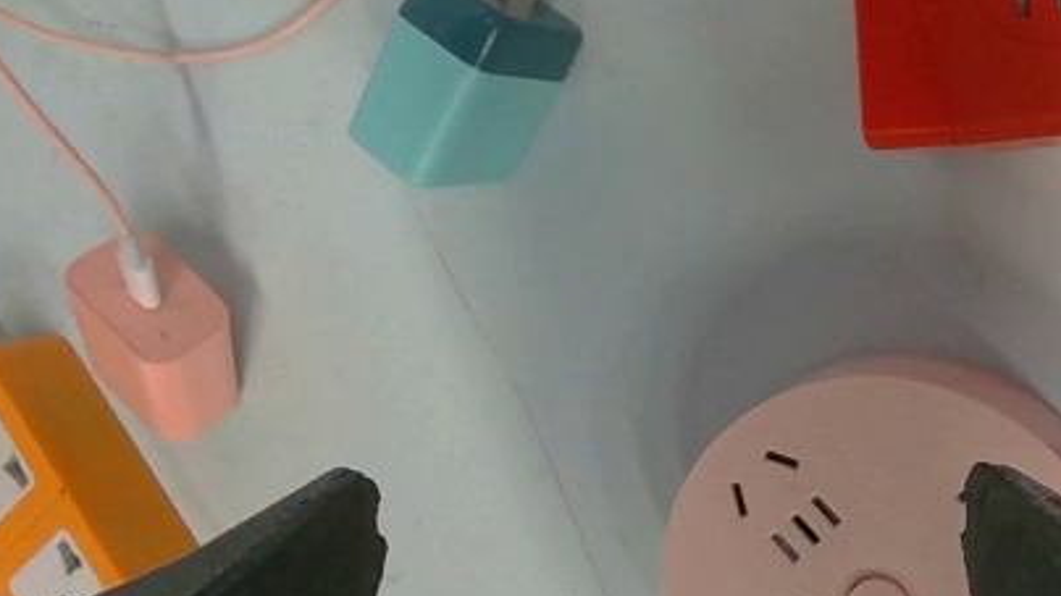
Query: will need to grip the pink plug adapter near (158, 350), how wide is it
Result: 2.2 in.
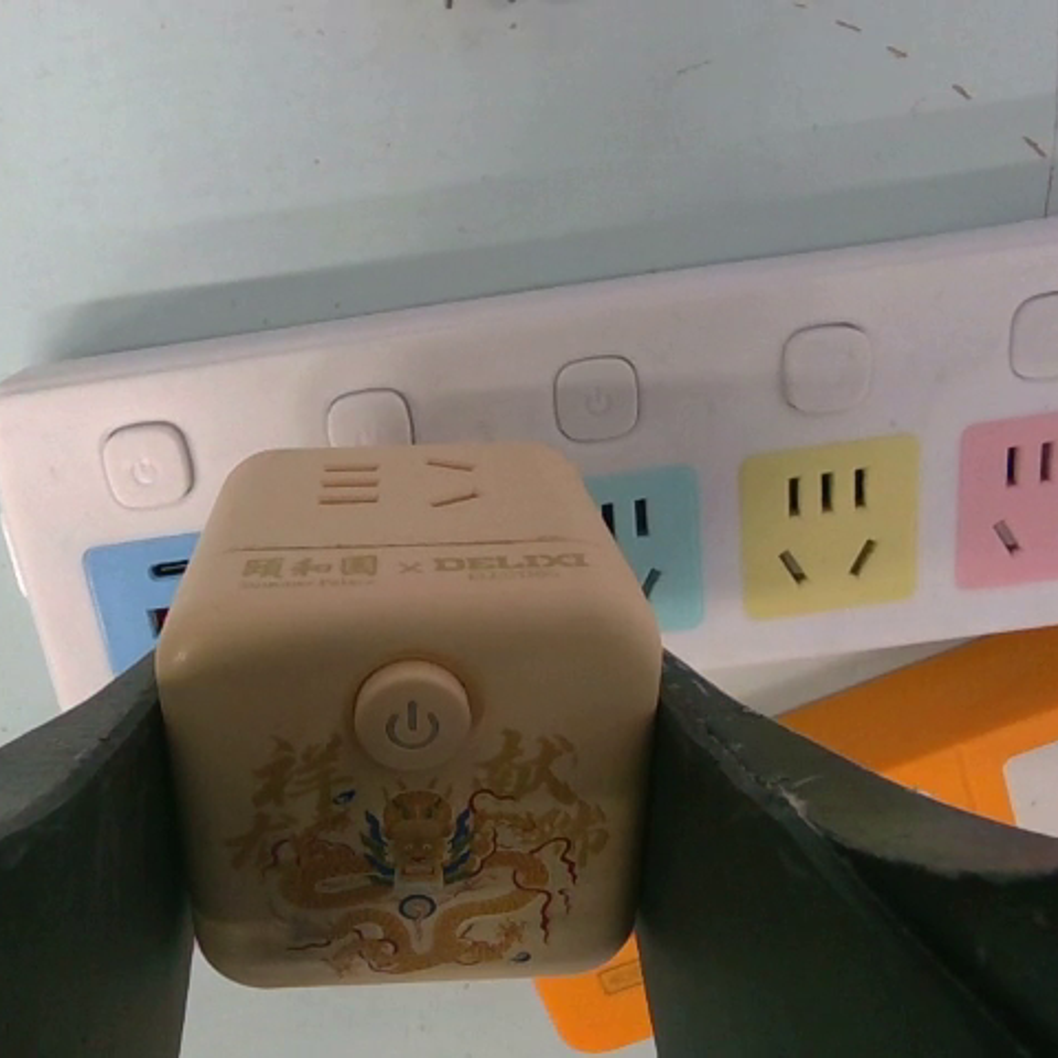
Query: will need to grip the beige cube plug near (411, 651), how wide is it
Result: 2.1 in.
